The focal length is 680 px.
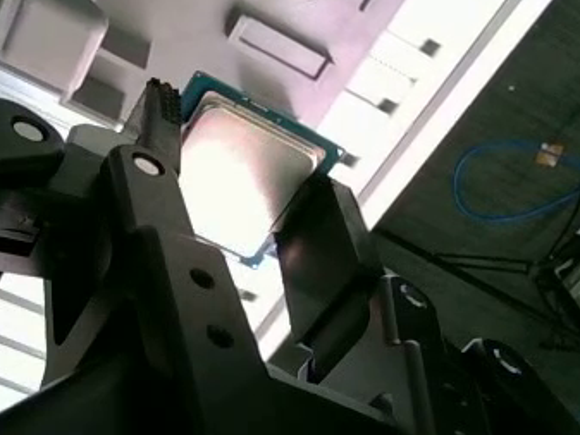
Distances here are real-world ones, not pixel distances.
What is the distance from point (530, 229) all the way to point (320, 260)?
1.477m

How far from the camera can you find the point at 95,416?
70 mm

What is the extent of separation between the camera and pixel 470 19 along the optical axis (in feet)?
1.274

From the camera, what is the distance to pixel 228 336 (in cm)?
8.2

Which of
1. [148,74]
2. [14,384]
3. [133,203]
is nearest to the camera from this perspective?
[133,203]

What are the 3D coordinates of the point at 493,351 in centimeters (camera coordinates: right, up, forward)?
(3.5, -2.4, 12.7)

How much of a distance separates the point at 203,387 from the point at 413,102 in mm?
359

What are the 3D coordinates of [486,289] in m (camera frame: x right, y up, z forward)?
(0.402, -0.150, 1.492)

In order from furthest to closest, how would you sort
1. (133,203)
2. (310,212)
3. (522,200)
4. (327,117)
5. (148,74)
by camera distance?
(522,200)
(327,117)
(148,74)
(310,212)
(133,203)

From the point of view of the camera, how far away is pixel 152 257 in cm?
8.8

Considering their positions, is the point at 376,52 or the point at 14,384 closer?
the point at 376,52

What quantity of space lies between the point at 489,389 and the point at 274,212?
6.2 cm

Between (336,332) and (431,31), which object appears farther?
(431,31)

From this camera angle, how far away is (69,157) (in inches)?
4.41

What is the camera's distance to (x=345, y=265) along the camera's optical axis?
0.446 ft

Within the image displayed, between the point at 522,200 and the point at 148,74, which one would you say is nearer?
the point at 148,74

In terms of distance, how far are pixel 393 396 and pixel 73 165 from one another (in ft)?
0.203

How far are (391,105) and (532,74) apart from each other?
3.385 ft

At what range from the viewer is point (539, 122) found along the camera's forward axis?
1402 millimetres

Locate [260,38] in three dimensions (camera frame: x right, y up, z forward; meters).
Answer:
(-0.016, 0.095, 0.362)

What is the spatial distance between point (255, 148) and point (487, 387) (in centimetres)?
6.6

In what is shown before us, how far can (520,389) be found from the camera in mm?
121

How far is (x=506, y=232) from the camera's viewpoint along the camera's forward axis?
1.533m
